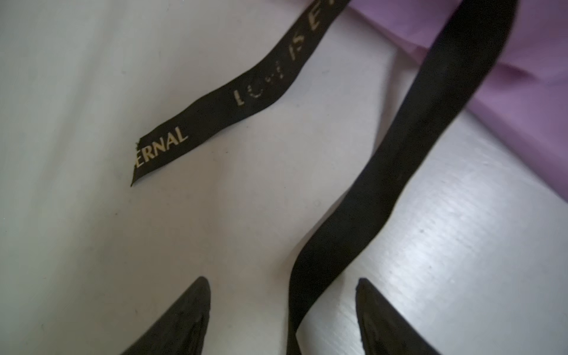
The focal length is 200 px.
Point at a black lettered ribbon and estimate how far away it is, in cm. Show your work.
Location: (255, 90)
Endpoints: (132, 179), (332, 21)
Size in pixels = √((332 - 132)² + (179 - 21)²) = 255 px
Real size ≈ 15.7 cm
Distance from the camera = focal length × real size / size in pixels = 200 × 15.7 / 255 = 12.3 cm
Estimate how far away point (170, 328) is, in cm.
6.5
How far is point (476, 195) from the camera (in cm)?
9.3
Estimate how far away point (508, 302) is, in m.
0.09
